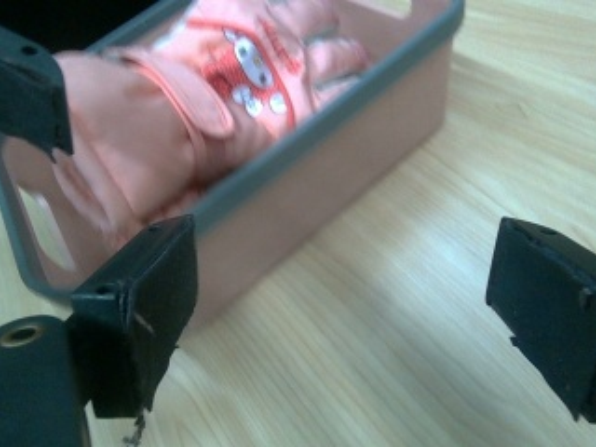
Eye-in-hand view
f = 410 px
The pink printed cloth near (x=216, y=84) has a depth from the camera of 22 cm.
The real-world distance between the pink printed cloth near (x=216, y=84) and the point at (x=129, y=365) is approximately 18 cm.
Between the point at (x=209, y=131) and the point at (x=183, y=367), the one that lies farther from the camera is the point at (x=183, y=367).
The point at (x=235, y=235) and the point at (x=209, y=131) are 5 cm apart.
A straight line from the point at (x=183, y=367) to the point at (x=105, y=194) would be 11 cm long.
